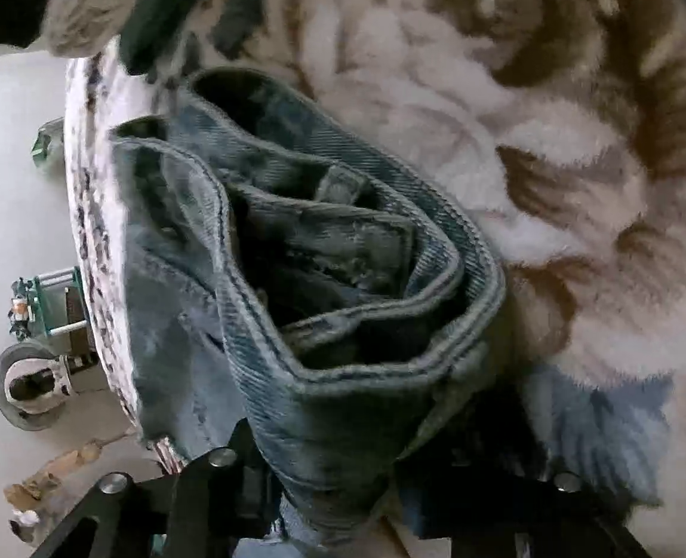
The distance from the camera to the surface at (630, 325) comes out to 2.1 inches.
As for the surface at (537, 402) and the surface at (52, 138), the farther away is the surface at (52, 138).
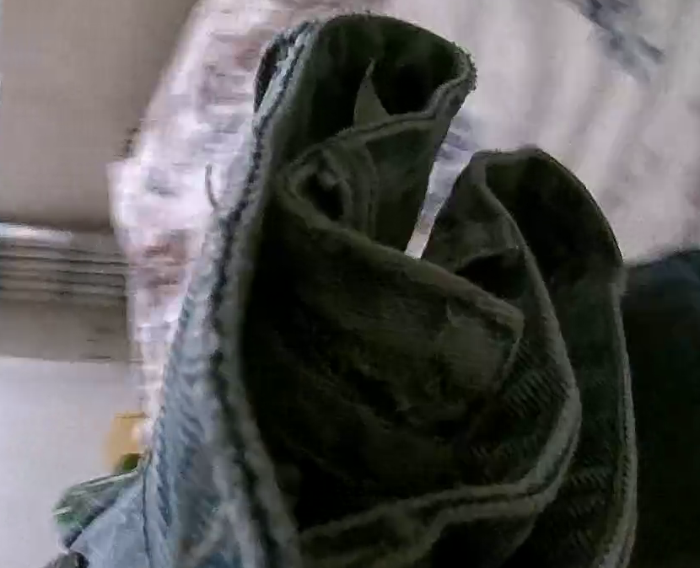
The distance from the camera to the surface at (154, 116) comes out to 48.8 inches.
As for the surface at (24, 431) and the surface at (239, 29), the farther away is the surface at (24, 431).
